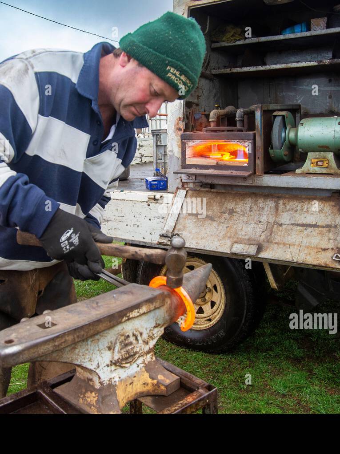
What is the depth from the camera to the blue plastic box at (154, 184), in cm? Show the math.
Edges: (145, 184), (167, 182)
Actual span across the line of sight ≈ 19.0 cm
Apparent span = √((167 − 145)² + (184 − 182)²) = 22 px
Focal length ≈ 440 px
Depth = focal length × actual span / apparent span = 440 × 19.0 / 22 = 380.0 cm
